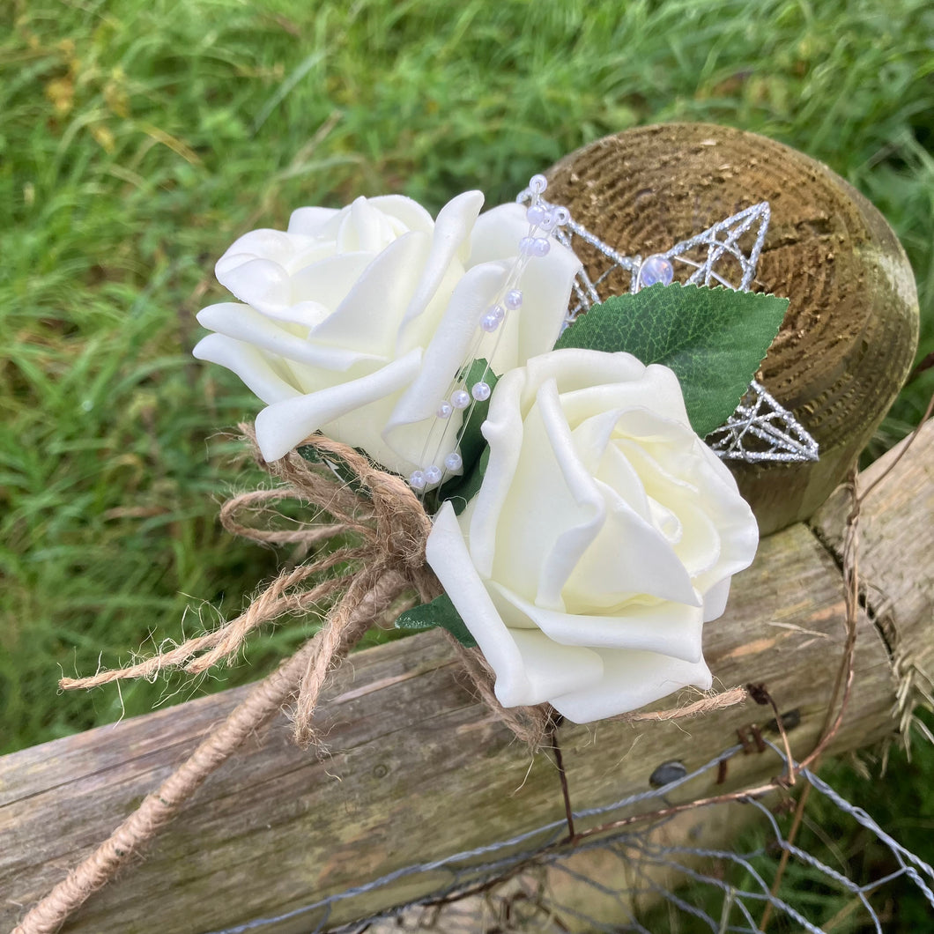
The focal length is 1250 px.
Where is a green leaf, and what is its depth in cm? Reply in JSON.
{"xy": [687, 339], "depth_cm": 23.8}
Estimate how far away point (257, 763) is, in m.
0.286
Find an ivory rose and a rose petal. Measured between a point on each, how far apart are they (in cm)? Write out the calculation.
Ivory rose: at (376, 317), depth ≈ 21.6 cm
Rose petal: at (545, 507), depth ≈ 21.2 cm
Difference across the image ≈ 4.3 cm
Depth difference = 21.6 - 21.2 = 0.4 cm
Distance = √(difference across the image² + depth difference²) = √(4.3² + 0.4²) = 4.3 cm
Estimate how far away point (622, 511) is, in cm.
20.3
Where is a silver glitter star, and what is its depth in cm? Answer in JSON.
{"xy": [709, 267], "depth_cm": 28.0}
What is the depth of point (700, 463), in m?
0.218
